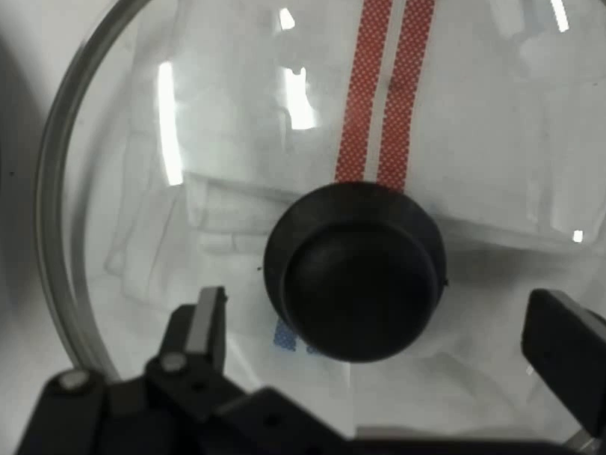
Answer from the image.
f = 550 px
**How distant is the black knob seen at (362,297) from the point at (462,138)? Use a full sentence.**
The vector from the point at (462,138) to the black knob seen at (362,297) has a length of 7.7 cm.

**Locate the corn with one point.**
I can't tell, because I don't see any corn.

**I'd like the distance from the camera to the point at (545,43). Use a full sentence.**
The point at (545,43) has a depth from the camera of 21.5 cm.

